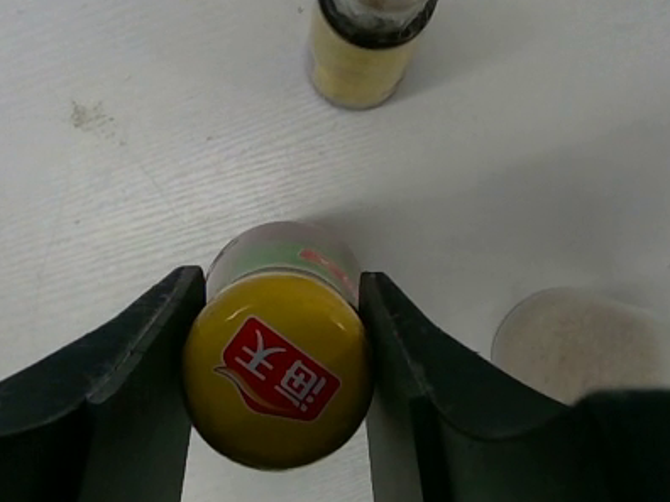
What is the distance between the camera and the sauce bottle at column 276, row 376 in cm? No need to be exact. Write numbers in words.
=> Eleven centimetres.
Estimate, in the real 3D scene, the distance from the sauce bottle at column 276, row 376 to point column 225, row 9. Give it in cm. No need to be exact. Write numbers in words.
=> Twenty-two centimetres.
Could you check which is nearer to the camera, point column 142, row 477 or point column 225, row 9?
=> Point column 142, row 477.
How far does point column 547, row 311 lie from the point of view of this shot in cm? No need to be exact. Write numbers in words.
=> Twenty-eight centimetres.
Let me know the depth of point column 308, row 499. Give it in cm. No need to be exact. Write numbers in words.
=> Thirty centimetres.
